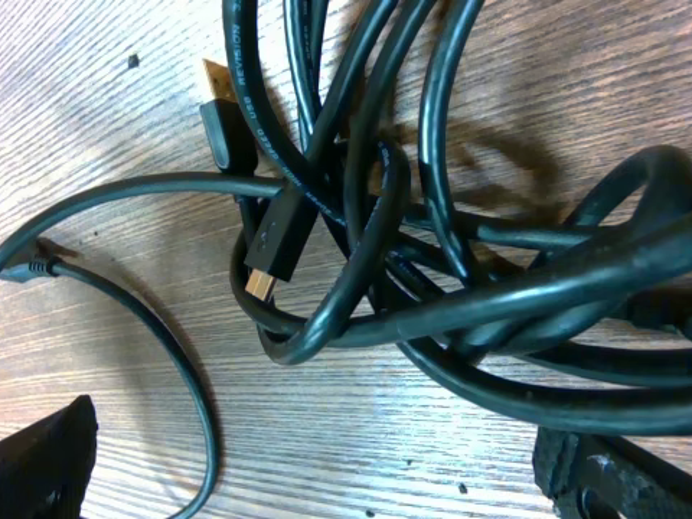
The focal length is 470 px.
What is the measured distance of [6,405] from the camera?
0.302m

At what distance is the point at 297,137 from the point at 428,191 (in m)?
0.050

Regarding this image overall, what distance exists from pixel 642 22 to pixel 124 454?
0.904ft

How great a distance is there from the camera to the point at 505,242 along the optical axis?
0.104m

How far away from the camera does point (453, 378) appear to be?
87 mm

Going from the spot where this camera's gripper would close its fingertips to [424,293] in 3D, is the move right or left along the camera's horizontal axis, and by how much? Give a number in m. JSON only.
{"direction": "right", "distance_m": 0.024}

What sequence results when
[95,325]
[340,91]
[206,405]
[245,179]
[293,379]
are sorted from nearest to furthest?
[340,91]
[245,179]
[293,379]
[206,405]
[95,325]

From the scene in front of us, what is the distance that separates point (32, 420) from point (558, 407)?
12.95 inches

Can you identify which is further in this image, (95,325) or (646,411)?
(95,325)

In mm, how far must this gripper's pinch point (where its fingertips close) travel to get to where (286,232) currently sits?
49

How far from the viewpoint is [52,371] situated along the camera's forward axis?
254 millimetres

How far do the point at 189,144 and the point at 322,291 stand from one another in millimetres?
67

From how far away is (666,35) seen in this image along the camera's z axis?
9.0 cm

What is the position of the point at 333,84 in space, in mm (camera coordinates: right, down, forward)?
(-3, -42, 111)

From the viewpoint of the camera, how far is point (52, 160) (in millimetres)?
195

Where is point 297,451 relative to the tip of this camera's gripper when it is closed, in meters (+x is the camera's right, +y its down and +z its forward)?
(-0.013, 0.038, 0.080)

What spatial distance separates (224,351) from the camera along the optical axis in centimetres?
17.8

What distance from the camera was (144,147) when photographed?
0.542ft

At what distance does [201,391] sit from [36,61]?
0.489 ft

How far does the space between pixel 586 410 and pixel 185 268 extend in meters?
0.144

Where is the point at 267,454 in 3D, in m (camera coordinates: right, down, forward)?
(-0.031, 0.078, 0.185)

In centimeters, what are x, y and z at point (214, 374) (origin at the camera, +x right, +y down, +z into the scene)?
(-5.3, 4.6, 18.5)

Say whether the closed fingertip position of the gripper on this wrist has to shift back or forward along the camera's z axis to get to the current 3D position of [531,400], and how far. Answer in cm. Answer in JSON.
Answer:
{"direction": "back", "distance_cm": 1.9}

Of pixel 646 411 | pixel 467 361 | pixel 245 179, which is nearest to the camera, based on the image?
pixel 646 411

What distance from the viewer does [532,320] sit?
3.10 inches

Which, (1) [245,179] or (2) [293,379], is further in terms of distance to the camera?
(2) [293,379]

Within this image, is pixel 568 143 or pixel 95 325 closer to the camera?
pixel 568 143
